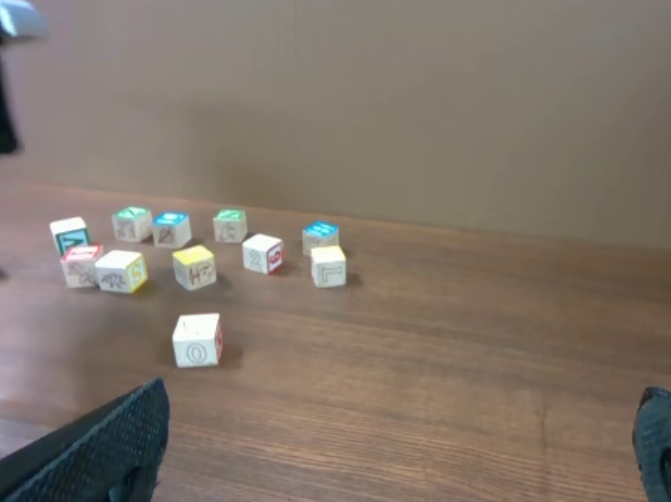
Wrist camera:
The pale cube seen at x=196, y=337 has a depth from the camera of 36 centimetres.
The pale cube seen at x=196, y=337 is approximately 3 centimetres in width.
